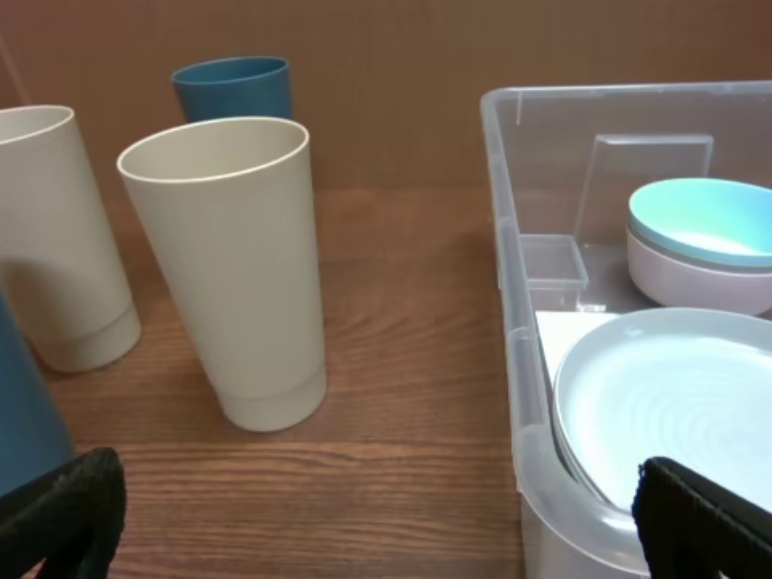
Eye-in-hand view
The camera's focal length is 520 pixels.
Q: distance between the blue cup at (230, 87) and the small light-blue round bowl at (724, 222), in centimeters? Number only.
38.3
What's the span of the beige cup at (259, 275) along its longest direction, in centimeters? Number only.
17.6
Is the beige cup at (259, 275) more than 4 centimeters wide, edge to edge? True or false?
true
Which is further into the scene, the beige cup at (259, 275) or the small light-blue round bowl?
small light-blue round bowl
